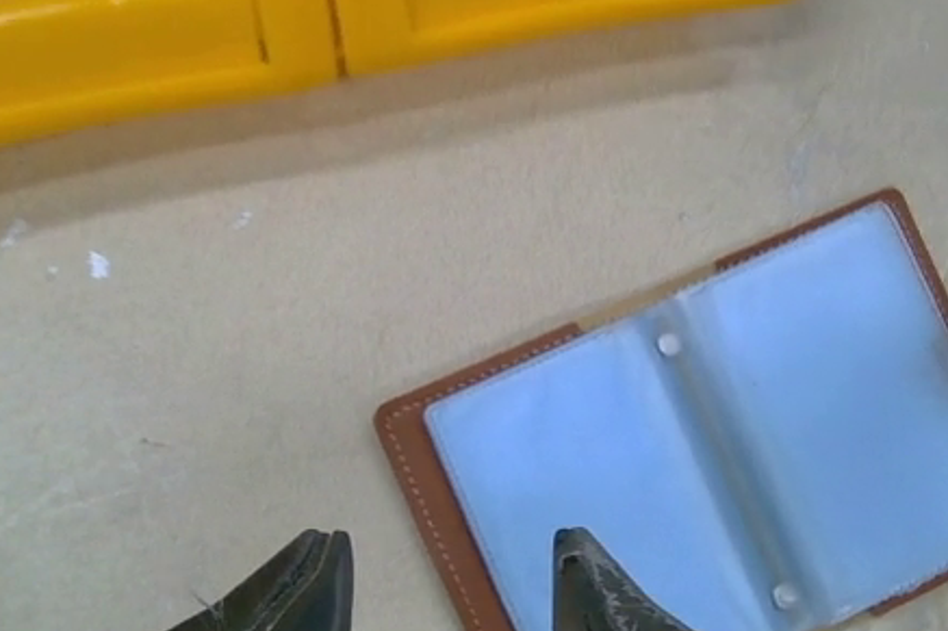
### After spinning the image a half circle, would the card holder at [756, 428] lie right or left of centre?
left

### Nudging the card holder at [756, 428] so it sits further from the image's vertical centre line means moving it which way, right or left?
right

